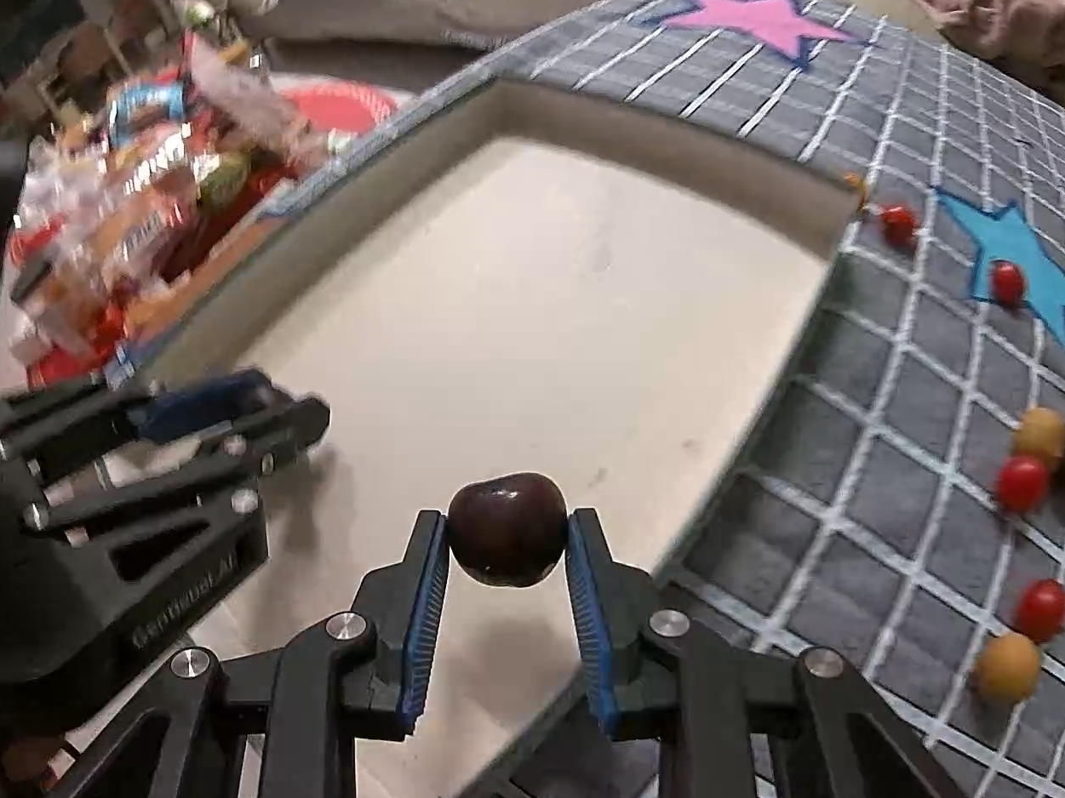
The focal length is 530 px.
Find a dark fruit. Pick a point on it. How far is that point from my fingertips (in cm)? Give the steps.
Where the fingertips would meet: pixel (508, 540), depth ≈ 12.9 cm
Dark fruit: pixel (505, 527), depth ≈ 11.4 cm
Forward = object depth − fingertip depth = 11.4 − 12.9 = -1.5 cm
Right of the fingertips ≈ -0.1 cm
Down from the fingertips ≈ -0.8 cm
Total distance = √(forward² + right² + down²) = √((-1.5)² + (-0.1)² + (-0.8)²) = 1.7 cm
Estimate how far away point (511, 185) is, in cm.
25.0
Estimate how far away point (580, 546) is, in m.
0.105
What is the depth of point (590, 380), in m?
0.184
